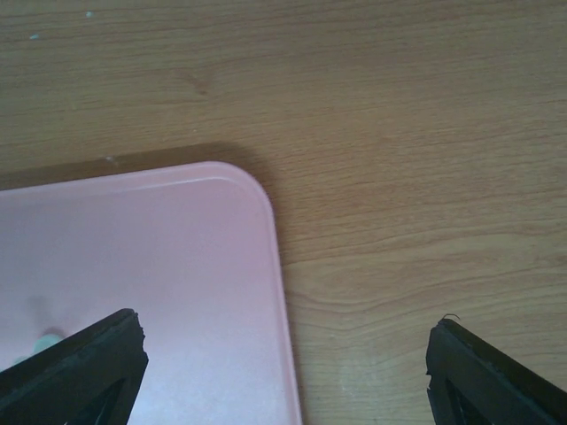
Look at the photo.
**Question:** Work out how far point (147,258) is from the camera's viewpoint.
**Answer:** From the viewpoint of this photo, point (147,258) is 20.9 cm away.

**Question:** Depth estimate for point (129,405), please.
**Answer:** Judging by eye, point (129,405) is 8.6 cm from the camera.

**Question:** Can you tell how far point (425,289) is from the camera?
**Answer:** Seen from the camera, point (425,289) lies at a depth of 20.8 cm.

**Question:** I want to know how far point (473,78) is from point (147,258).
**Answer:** The estimated distance from point (147,258) to point (473,78) is 21.8 cm.

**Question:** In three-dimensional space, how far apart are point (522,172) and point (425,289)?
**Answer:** Going straight from point (522,172) to point (425,289) covers 8.9 cm.

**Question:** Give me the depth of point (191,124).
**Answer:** In this image, the depth of point (191,124) is roughly 20.4 cm.

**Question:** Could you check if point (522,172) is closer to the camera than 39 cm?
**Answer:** Yes.

